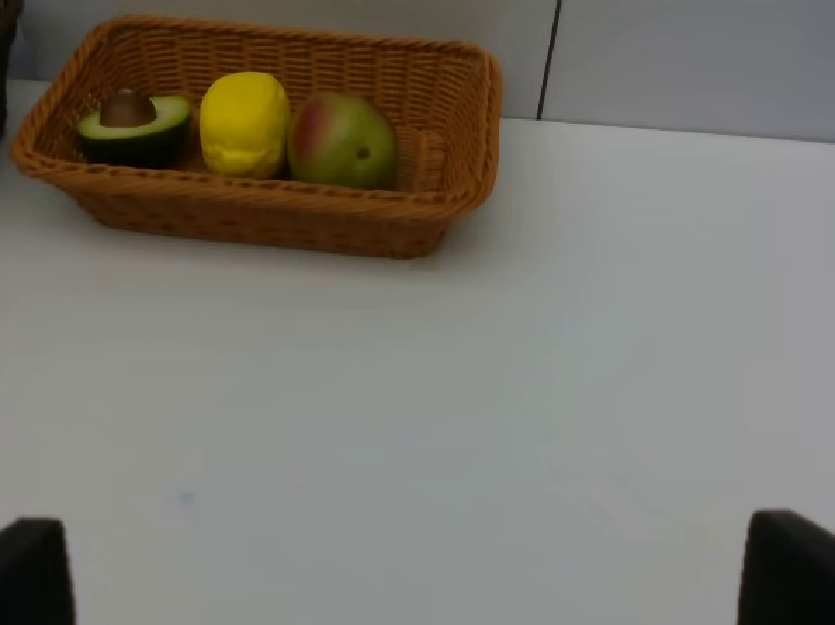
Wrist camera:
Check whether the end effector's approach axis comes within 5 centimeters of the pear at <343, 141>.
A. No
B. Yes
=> B.
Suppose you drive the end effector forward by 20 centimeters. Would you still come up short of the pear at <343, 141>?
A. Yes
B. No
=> A.
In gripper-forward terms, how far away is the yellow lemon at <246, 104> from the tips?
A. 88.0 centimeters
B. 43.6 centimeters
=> B.
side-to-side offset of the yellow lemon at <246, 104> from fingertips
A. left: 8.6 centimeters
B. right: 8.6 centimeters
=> A.
